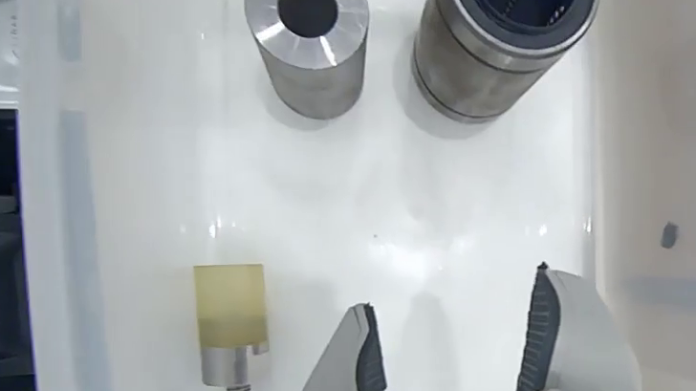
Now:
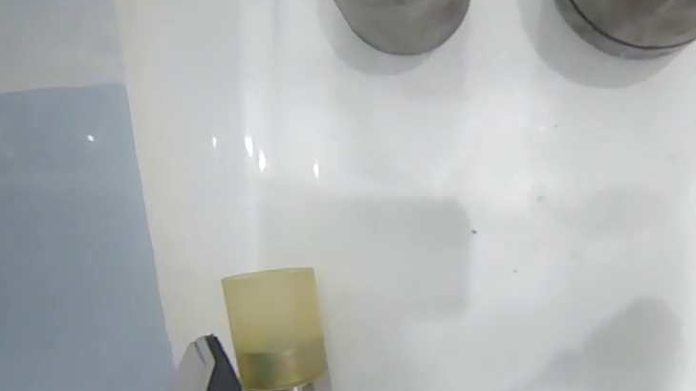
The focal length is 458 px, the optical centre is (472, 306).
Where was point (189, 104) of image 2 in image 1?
[156, 145]
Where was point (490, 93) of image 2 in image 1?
[379, 142]
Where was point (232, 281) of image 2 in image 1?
[203, 268]
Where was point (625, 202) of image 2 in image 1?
[473, 212]
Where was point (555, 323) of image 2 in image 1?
[433, 296]
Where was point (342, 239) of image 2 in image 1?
[276, 242]
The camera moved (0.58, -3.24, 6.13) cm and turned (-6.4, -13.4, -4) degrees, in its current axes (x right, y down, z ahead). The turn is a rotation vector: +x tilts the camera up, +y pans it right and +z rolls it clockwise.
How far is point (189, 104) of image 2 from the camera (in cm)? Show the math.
In image 1: (156, 145)
Lens distortion: too large to triangulate
Estimated depth ≈ 12.9 cm
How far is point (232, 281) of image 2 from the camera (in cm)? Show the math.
In image 1: (203, 268)
Lens distortion: small
Corrected for the turn = (203, 268) rotated by (6.4, 13.4, 4) degrees = (333, 208)
Shift in x = 333 − 232 = 101 px
Pixels from centre = 333 − 472 = -139 px
Depth = (focal length × move right − pixels from centre × move ahead) / shift = (458 × 0.58 − (-139) × 6.13) / 101 = (265.64 − (-852.07)) / 101 = 1117.71 / 101 = 11.1 cm
